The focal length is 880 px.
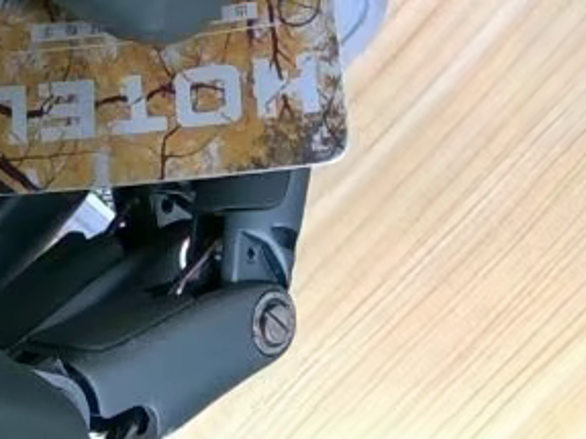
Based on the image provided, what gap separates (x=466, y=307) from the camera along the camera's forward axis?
11.06 inches

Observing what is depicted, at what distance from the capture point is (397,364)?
0.282 meters

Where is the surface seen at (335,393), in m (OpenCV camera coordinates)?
(0.012, 0.052, 0.277)

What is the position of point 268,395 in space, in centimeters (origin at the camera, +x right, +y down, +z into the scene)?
(-0.8, 5.1, 26.8)

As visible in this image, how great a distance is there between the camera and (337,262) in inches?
9.99

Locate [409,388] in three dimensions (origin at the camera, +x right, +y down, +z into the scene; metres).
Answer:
(0.036, 0.053, 0.289)

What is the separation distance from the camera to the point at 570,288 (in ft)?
0.967

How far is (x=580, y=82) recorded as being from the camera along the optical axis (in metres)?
0.259

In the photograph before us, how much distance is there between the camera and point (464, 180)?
0.851 feet

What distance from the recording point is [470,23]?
23.8 centimetres

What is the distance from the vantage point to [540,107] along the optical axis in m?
0.258

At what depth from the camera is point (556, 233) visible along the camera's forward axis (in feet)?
0.924
